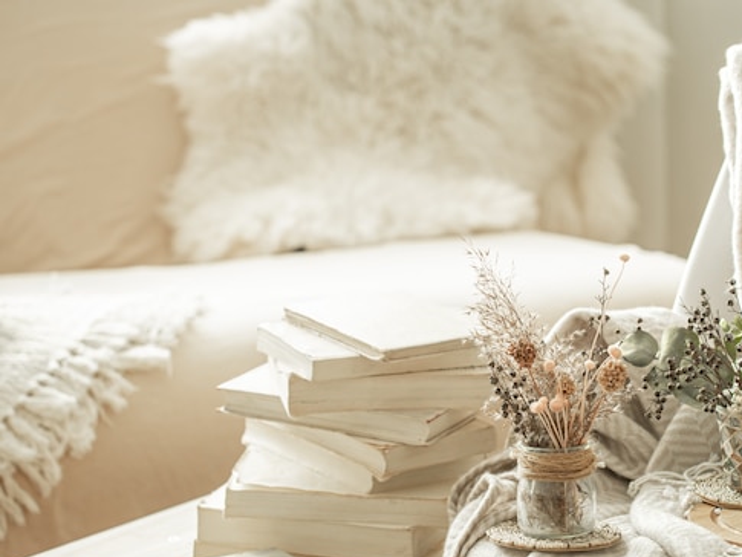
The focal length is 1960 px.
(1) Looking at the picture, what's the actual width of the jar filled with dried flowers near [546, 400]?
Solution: 0.4 ft
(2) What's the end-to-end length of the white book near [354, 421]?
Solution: 0.8 ft
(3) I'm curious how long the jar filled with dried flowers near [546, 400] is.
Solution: 0.8 ft
